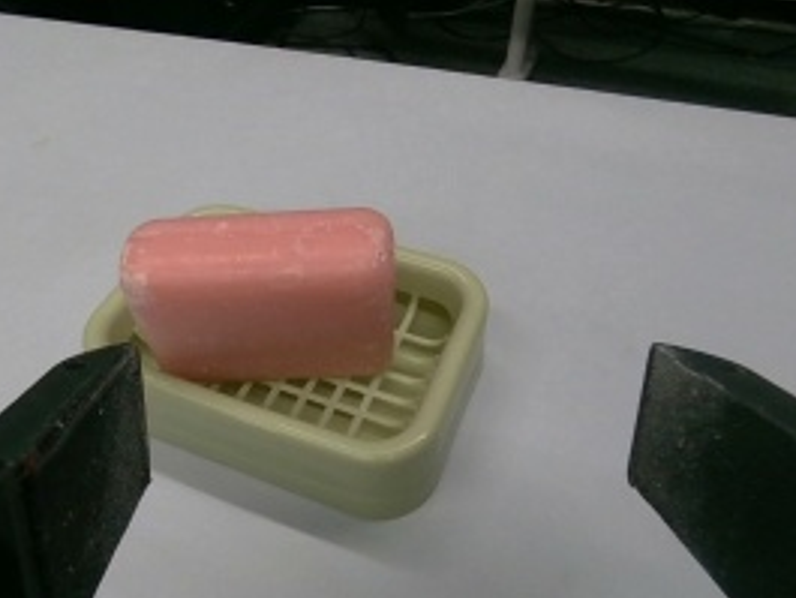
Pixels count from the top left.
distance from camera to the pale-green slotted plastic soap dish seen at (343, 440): 18 centimeters
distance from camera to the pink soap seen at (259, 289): 18 centimeters
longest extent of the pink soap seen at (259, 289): 7 centimeters
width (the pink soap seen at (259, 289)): 5 centimeters
